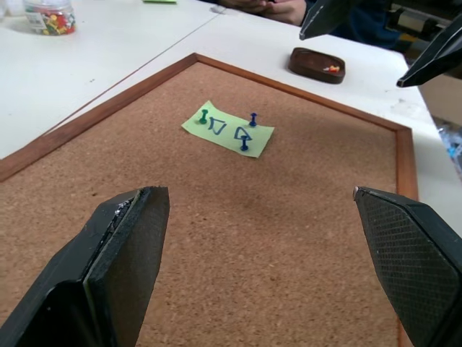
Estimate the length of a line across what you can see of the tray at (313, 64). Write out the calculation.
Physical span ~ 9.1 cm
Edges: (289, 58), (345, 73)
Span in the image = sqrt((345 - 289)**2 + (73 - 58)**2) = 58 px
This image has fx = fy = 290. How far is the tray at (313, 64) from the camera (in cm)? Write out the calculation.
Distance from the camera = focal length * physical span / span in the image = 290 * 9.1 / 58 = 45.5 cm
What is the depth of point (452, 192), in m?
0.277
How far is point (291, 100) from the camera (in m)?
0.349
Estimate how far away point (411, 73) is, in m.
0.156
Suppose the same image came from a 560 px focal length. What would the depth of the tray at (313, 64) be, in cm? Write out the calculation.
Distance from the camera = focal length * physical span / span in the image = 560 * 9.1 / 58 = 87.9 cm
